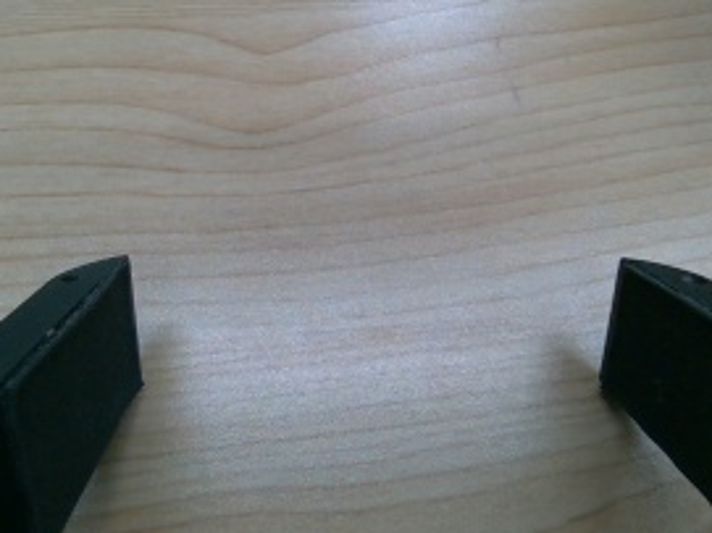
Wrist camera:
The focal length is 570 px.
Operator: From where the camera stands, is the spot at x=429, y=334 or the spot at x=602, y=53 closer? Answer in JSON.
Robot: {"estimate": "spot at x=429, y=334"}
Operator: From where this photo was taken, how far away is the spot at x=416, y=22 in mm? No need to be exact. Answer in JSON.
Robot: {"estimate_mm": 144}
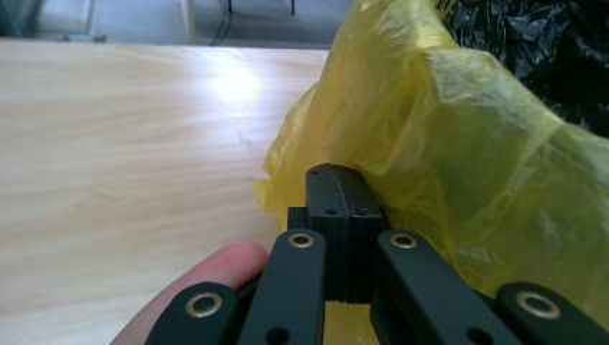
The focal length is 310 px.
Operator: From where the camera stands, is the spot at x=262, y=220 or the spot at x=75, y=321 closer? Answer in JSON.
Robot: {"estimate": "spot at x=75, y=321"}
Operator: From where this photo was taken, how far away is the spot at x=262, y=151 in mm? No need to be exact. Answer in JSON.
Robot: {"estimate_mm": 257}
